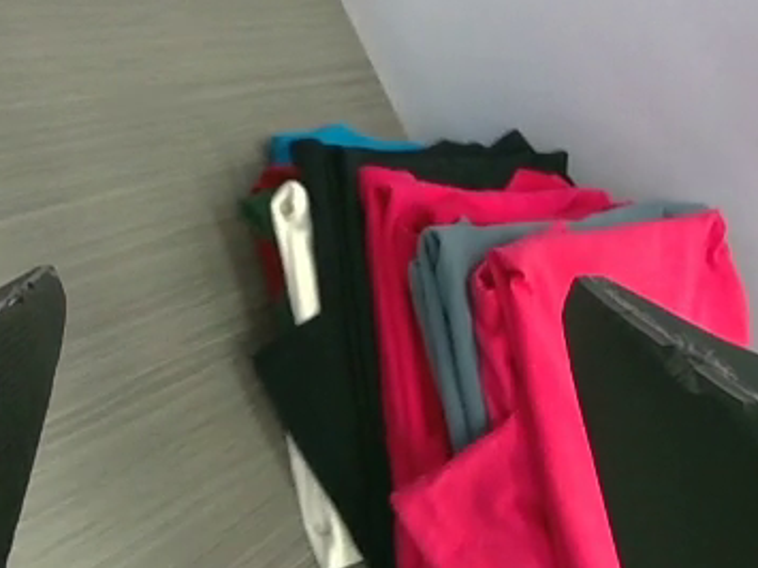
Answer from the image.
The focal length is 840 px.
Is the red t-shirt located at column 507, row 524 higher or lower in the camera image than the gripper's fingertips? lower
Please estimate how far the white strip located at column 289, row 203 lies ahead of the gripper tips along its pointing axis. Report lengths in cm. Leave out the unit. 19.9
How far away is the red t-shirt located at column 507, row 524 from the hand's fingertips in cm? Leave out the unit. 27.8
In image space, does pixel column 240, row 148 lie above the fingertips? yes
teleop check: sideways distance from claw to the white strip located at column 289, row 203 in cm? left: 2.3
